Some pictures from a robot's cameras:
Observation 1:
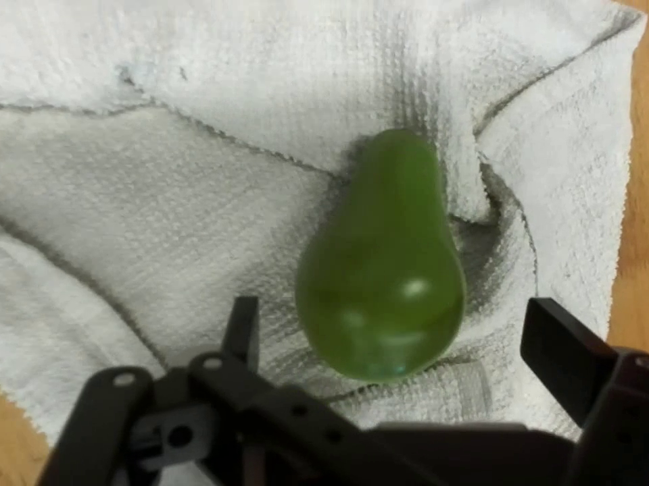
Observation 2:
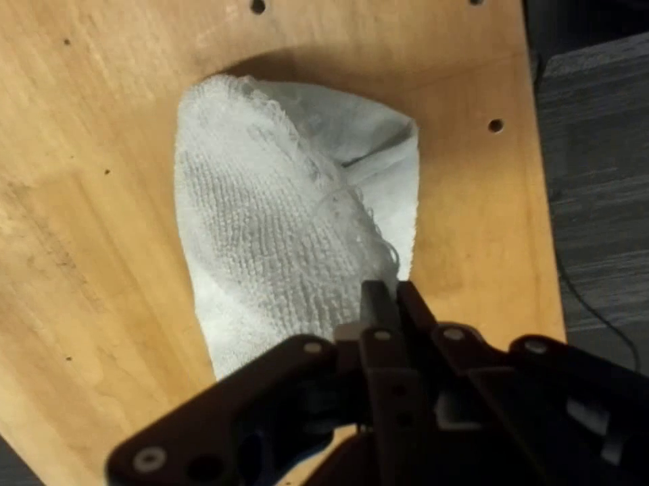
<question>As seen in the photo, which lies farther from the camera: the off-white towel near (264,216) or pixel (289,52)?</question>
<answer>pixel (289,52)</answer>
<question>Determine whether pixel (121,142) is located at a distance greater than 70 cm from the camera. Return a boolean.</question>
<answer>false</answer>
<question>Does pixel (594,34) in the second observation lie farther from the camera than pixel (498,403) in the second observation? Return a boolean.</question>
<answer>true</answer>
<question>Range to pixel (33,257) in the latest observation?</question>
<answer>42.3 cm</answer>
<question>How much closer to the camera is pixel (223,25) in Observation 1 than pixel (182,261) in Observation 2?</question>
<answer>23.9 cm</answer>
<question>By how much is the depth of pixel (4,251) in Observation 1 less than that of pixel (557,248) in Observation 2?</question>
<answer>138.9 cm</answer>
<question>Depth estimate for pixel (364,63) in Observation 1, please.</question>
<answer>19.5 cm</answer>
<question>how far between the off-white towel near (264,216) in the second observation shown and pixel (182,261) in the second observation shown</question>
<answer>21.9 cm</answer>
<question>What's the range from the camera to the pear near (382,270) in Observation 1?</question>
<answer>15.7 cm</answer>
